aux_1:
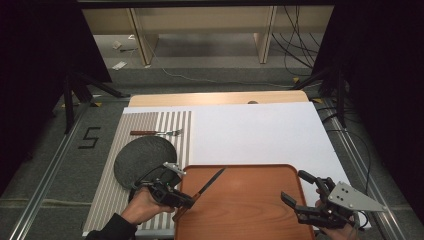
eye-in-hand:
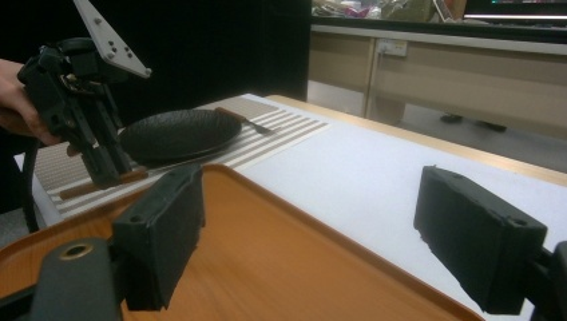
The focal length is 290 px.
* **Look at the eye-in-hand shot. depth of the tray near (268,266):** 11.0 inches
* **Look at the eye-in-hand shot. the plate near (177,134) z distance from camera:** 21.6 inches
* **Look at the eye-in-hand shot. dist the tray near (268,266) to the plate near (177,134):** 14.2 inches
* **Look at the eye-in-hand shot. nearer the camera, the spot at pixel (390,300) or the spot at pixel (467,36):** The spot at pixel (390,300)
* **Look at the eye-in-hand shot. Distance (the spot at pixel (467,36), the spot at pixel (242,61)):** 27.5 inches
